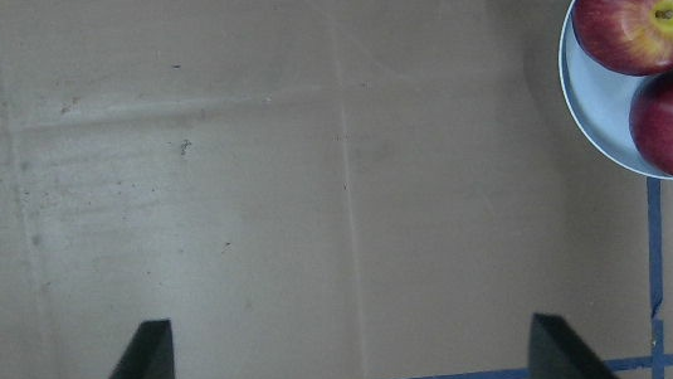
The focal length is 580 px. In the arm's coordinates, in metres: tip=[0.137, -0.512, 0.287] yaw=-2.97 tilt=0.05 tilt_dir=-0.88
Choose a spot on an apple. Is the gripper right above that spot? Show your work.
Apple: at (638, 13)
Where the gripper would land: (331, 178)
Offset right in the image: about 0.190 m
Offset up in the image: about 0.111 m
Image right, in the arm's axes = (cos(yaw), sin(yaw)) = (cos(-2.97), sin(-2.97)) = (-0.985, -0.171)
Image up, in the arm's axes = (-sin(yaw), cos(yaw)) = (0.171, -0.985)
Move = offset right * image right + offset up * image up = 0.190 * (-0.985, -0.171) + 0.111 * (0.171, -0.985) = (-0.168, -0.142) m
New position = tip + move = (0.137, -0.512) + (-0.168, -0.142) = (-0.031, -0.654) m
Length of the move = sqrt((-0.168)^2 + (-0.142)^2) = 0.220 m
Lined up (within 0.02 m)? 0.220 >= 0.02, so no
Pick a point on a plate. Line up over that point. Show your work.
Plate: at (599, 95)
Where the gripper would land: (331, 178)
Offset right in the image: about 0.196 m
Offset up in the image: about 0.060 m
Image right, in the arm's axes = (cos(yaw), sin(yaw)) = (cos(-2.97), sin(-2.97)) = (-0.985, -0.171)
Image up, in the arm's axes = (-sin(yaw), cos(yaw)) = (0.171, -0.985)
Move = offset right * image right + offset up * image up = 0.196 * (-0.985, -0.171) + 0.060 * (0.171, -0.985) = (-0.183, -0.093) m
New position = tip + move = (0.137, -0.512) + (-0.183, -0.093) = (-0.046, -0.605) m
Length of the move = sqrt((-0.183)^2 + (-0.093)^2) = 0.205 m
Lined up to begin with (within 0.02 m)? 0.205 >= 0.02, so no
